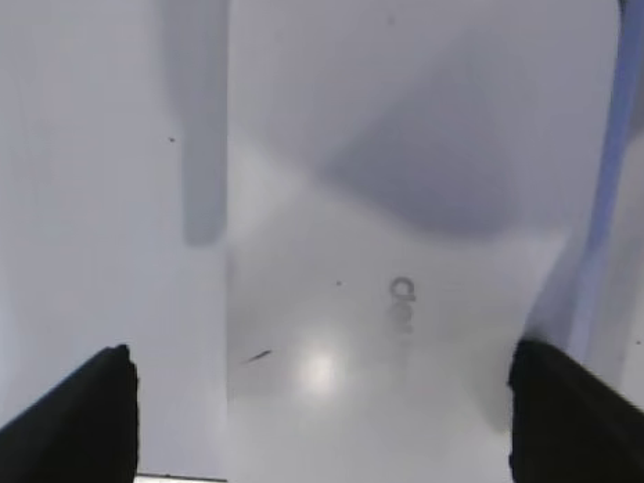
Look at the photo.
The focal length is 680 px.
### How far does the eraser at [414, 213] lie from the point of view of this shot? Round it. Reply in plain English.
Roughly 5 in.

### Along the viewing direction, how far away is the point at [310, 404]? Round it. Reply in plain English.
About 5 in.

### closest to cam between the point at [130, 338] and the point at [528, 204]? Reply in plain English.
It looks like the point at [528, 204] is nearer.

